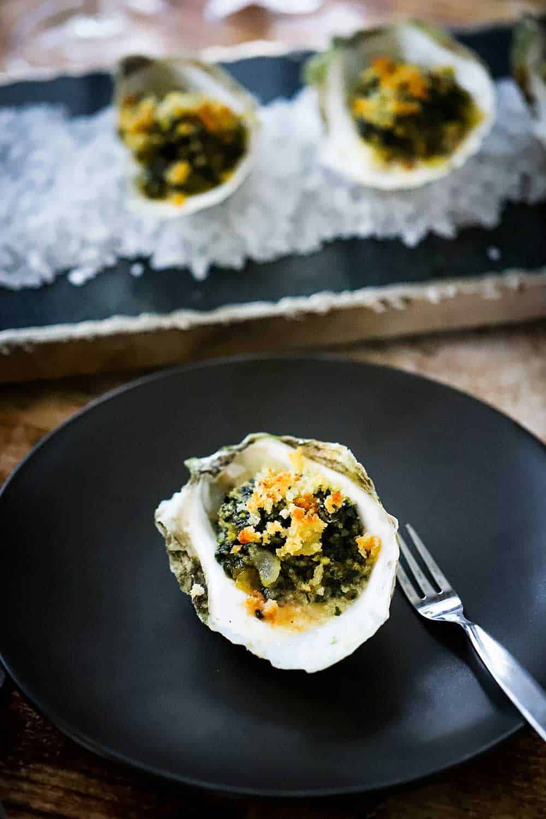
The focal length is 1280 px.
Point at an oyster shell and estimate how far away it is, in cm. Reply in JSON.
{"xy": [227, 594], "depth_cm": 38.6}
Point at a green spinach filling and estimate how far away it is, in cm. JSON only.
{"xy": [289, 568], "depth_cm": 38.5}
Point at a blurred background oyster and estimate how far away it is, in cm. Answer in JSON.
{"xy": [401, 104], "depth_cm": 58.6}
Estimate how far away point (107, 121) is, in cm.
64.9
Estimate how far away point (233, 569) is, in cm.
39.2
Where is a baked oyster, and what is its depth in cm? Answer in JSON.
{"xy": [283, 548], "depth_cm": 38.1}
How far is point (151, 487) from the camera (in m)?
0.432
